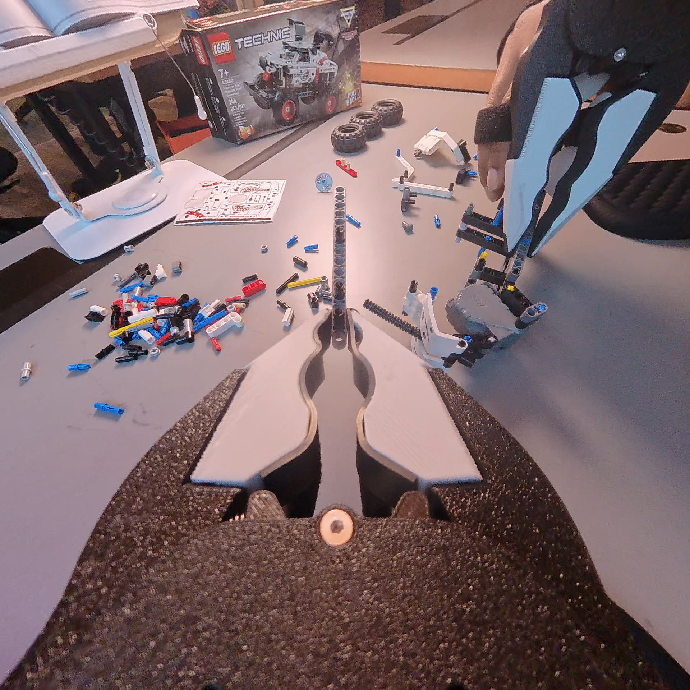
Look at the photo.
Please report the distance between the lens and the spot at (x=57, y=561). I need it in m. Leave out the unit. 0.174
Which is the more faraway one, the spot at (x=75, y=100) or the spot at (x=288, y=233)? spot at (x=75, y=100)
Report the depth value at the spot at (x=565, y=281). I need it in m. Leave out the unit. 0.271
